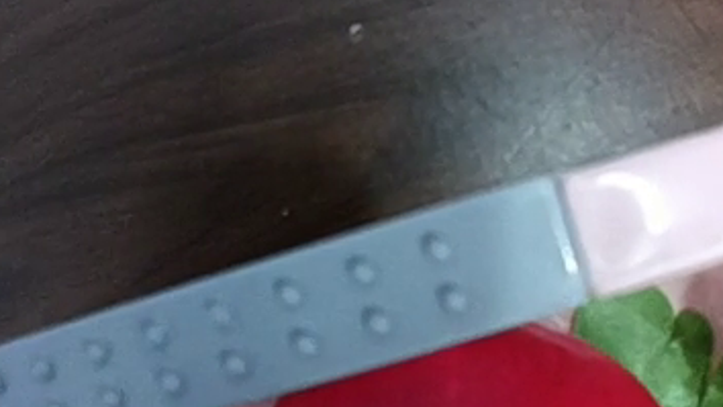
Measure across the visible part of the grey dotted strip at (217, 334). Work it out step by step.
Actual size ≈ 1.1 cm
Opposite edges: (202, 281), (238, 403)
Size in the image = √((238 − 202)² + (403 − 281)²) = 127 px
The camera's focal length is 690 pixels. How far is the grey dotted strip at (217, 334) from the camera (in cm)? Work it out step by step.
Distance = focal length × actual size ÷ size in the image = 690 × 1.1 ÷ 127 = 6.0 cm
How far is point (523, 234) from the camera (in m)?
0.055
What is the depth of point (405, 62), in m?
0.138
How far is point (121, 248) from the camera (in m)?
0.138
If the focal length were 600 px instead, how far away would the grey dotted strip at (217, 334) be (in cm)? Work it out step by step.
Distance = focal length × actual size ÷ size in the image = 600 × 1.1 ÷ 127 = 5.2 cm
